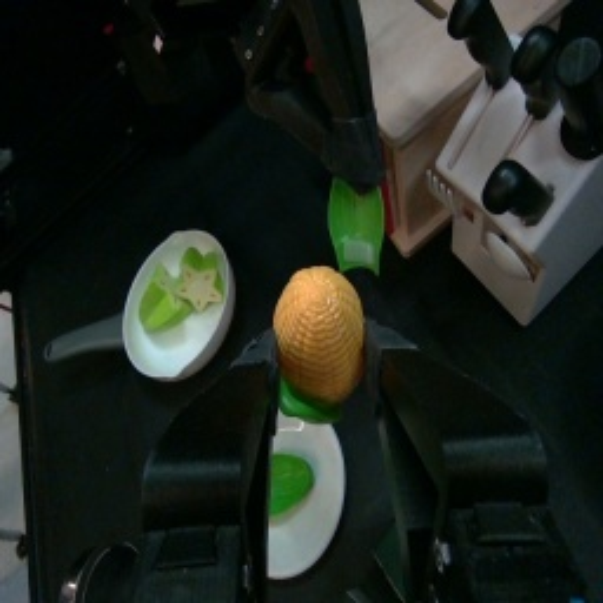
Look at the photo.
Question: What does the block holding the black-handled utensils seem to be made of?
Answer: Pale wood

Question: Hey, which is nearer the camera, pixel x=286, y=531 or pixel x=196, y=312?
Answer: pixel x=286, y=531

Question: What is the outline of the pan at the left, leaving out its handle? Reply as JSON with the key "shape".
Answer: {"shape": "round"}

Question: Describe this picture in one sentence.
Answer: A black gripper holds a yellow toy corn cob above a dark surface, with a white pan of green toy food pieces, a white dish with a green piece in it, another robot arm holding a green husk-like piece, and a block of black-handled utensils nearby.

